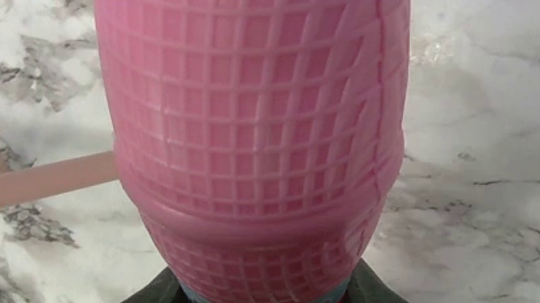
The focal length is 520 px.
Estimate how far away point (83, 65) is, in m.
0.27
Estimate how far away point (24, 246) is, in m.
0.34
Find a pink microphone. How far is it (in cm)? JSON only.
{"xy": [253, 64], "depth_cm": 6.1}
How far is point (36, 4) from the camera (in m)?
0.28
